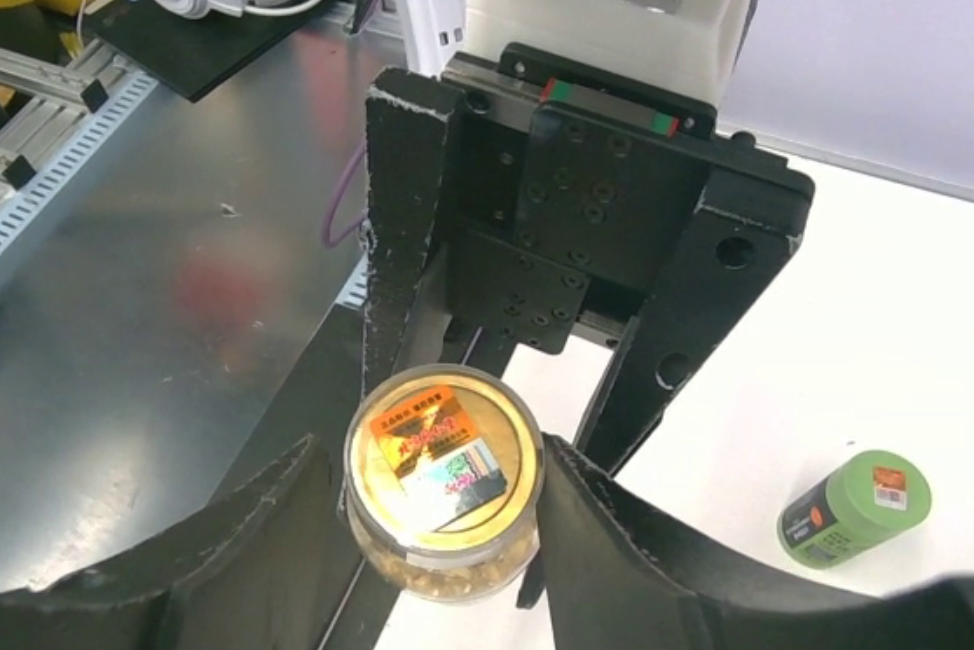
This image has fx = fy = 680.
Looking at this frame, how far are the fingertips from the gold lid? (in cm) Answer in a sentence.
I'd put it at 1.7 centimeters.

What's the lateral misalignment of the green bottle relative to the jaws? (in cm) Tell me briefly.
Just about 26.0 centimeters right.

